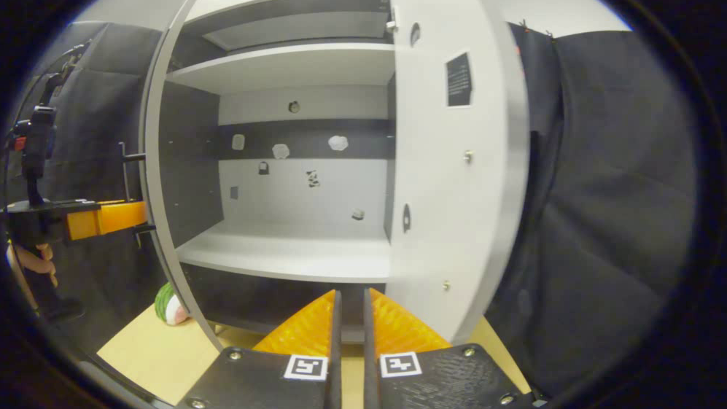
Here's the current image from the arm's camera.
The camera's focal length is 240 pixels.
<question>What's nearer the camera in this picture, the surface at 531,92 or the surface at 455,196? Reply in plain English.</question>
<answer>The surface at 455,196 is closer to the camera.</answer>
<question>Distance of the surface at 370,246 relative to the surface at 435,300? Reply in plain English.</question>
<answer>About 344 mm, straight-line.</answer>
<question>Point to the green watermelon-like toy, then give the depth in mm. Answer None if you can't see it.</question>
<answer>170,305, 389 mm</answer>
